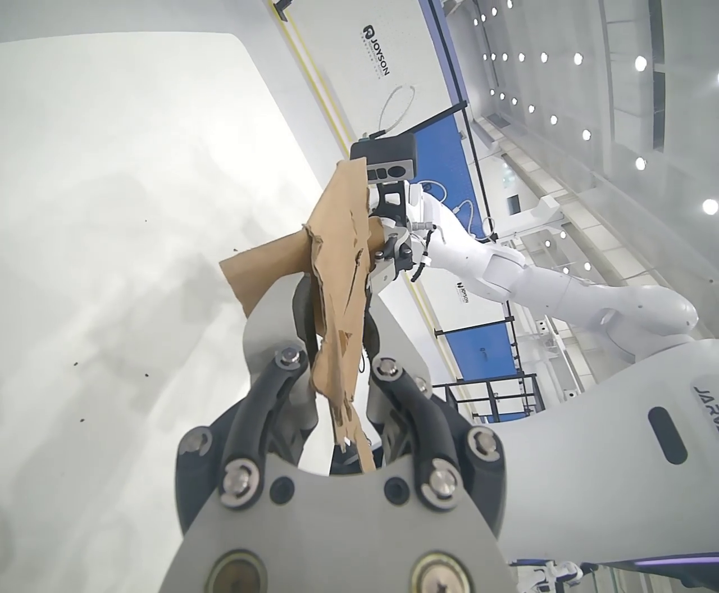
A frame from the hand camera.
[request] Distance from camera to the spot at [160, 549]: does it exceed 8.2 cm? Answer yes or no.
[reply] yes
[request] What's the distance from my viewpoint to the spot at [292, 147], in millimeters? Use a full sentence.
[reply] The camera sees the spot at [292, 147] at a depth of 563 mm.
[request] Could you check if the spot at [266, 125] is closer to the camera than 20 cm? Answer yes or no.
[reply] no
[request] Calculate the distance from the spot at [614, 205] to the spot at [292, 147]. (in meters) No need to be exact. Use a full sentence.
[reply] The distance from the spot at [614, 205] to the spot at [292, 147] is 5.91 m.
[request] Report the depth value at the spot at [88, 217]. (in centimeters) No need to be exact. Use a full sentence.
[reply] The camera sees the spot at [88, 217] at a depth of 21 cm.
